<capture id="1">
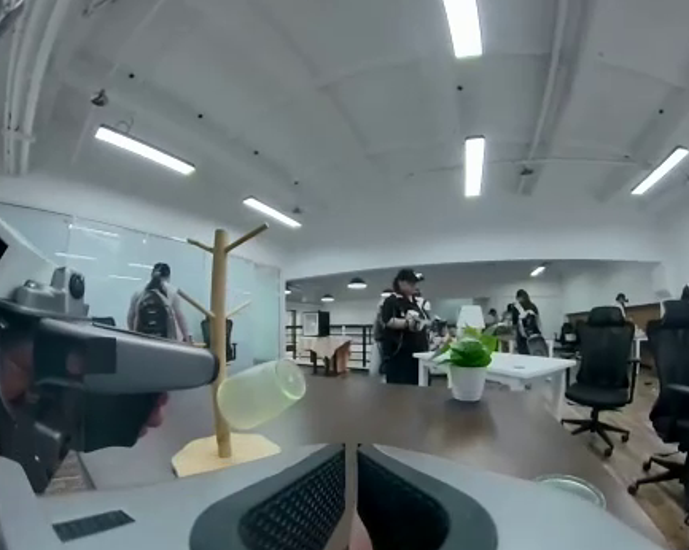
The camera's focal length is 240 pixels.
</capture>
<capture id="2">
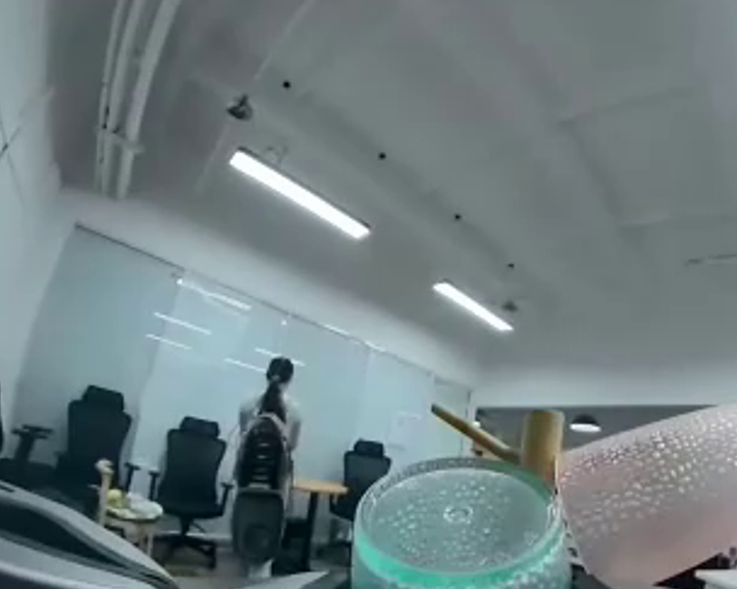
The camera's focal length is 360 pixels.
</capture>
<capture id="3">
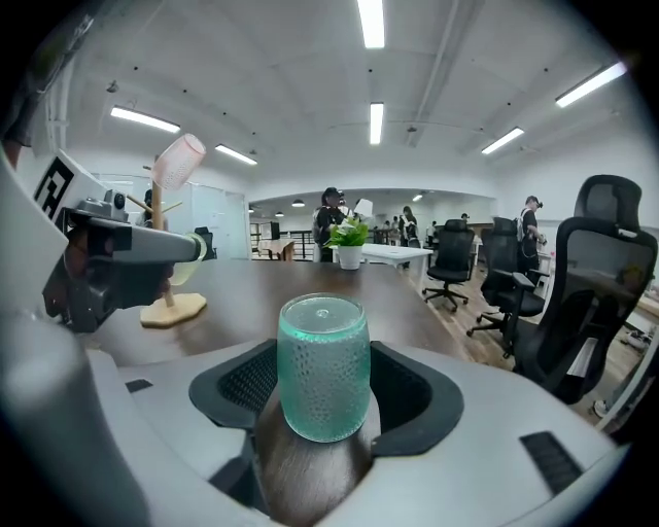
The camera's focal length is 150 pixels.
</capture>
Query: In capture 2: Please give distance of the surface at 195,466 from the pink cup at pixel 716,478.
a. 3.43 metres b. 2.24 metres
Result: a. 3.43 metres
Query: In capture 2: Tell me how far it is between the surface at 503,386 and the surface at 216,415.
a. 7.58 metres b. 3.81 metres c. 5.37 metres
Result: b. 3.81 metres
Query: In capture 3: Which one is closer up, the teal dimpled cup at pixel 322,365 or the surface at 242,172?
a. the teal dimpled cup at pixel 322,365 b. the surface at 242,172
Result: a. the teal dimpled cup at pixel 322,365
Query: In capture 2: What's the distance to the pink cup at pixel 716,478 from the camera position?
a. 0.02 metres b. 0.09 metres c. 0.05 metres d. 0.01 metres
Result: b. 0.09 metres
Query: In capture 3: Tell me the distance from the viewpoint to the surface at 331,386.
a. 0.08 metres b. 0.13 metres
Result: a. 0.08 metres
